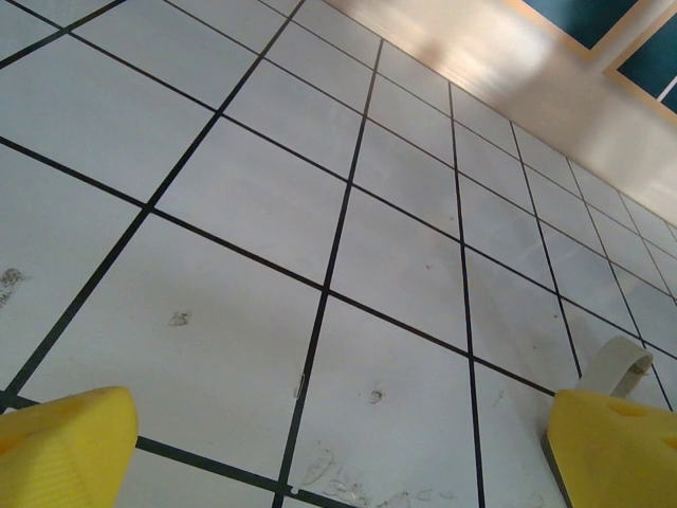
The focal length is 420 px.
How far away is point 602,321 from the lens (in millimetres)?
355

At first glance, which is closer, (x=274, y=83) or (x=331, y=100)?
(x=274, y=83)

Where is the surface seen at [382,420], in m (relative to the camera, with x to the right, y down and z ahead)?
(0.022, 0.078, 0.198)

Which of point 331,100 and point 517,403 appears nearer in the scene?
point 517,403

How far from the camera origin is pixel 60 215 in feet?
0.596

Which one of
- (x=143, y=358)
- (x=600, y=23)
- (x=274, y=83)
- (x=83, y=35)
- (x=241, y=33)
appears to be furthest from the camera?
(x=600, y=23)

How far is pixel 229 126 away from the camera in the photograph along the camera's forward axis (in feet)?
0.893

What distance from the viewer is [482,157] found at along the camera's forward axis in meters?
0.439

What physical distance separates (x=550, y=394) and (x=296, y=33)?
0.375 meters

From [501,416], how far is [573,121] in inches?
18.20

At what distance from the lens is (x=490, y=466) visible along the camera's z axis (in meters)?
0.212

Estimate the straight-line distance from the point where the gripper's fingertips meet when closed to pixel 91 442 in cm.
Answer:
5.0

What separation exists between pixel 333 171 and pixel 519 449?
20.7cm

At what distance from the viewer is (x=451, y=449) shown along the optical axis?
206 millimetres

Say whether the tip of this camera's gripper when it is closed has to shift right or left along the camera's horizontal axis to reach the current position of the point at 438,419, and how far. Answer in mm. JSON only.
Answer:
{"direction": "right", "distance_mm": 51}

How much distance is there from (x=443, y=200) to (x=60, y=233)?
0.270m

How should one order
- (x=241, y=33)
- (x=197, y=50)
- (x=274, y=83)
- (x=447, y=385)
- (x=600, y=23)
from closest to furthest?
1. (x=447, y=385)
2. (x=197, y=50)
3. (x=274, y=83)
4. (x=241, y=33)
5. (x=600, y=23)

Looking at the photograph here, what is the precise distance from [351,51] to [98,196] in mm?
332

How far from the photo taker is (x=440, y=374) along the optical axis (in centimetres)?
23.2

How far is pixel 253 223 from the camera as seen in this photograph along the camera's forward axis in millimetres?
232

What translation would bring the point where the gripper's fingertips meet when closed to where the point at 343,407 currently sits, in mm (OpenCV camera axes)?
(2, 36, 98)

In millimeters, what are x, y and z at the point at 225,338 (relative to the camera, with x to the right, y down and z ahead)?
(-49, 36, 185)

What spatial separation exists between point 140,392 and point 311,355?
76 mm

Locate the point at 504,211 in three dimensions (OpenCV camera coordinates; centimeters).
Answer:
(15.5, -4.2, 38.7)

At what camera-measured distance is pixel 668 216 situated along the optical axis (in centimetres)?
62.3

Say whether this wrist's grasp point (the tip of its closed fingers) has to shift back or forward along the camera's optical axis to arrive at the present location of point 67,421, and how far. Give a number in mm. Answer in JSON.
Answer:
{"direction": "back", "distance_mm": 20}

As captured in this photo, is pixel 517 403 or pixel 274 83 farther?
pixel 274 83
